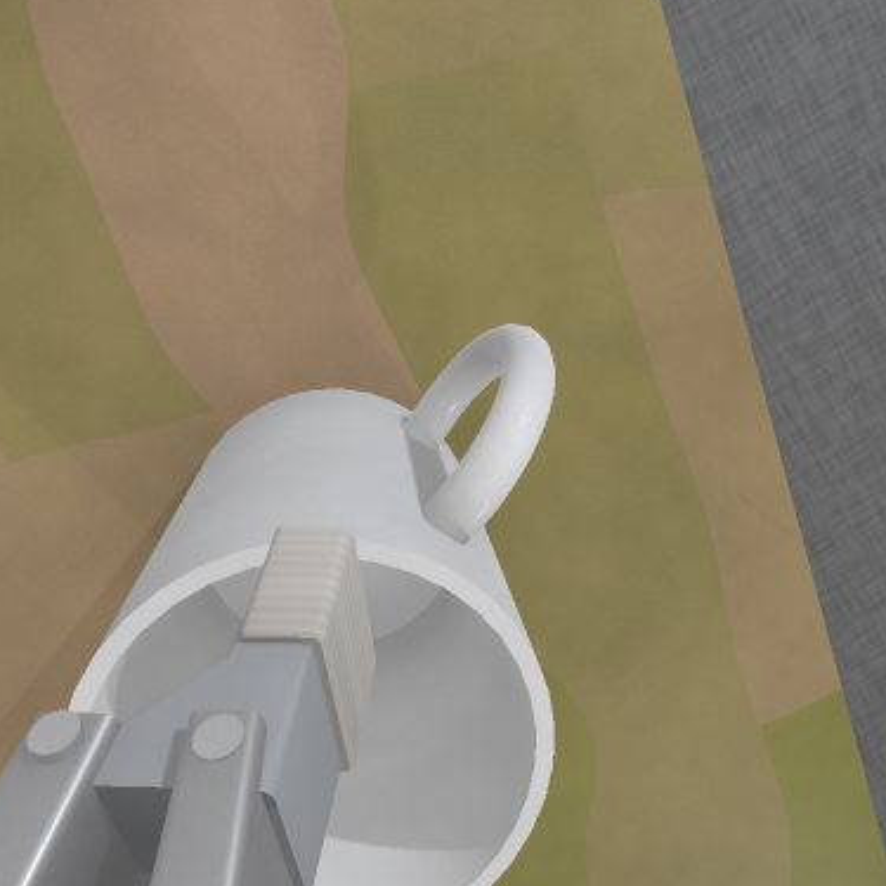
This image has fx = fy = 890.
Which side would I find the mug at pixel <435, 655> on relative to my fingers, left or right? Left, that's it.
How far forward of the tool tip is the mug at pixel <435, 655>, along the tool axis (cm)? 6.3 centimeters or so.
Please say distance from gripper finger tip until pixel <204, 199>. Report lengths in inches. 6.3 inches, roughly.
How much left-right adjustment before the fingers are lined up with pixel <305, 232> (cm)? It comes to 7.3 centimeters to the left.
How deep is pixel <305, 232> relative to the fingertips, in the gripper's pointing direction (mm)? Close to 128 millimeters.
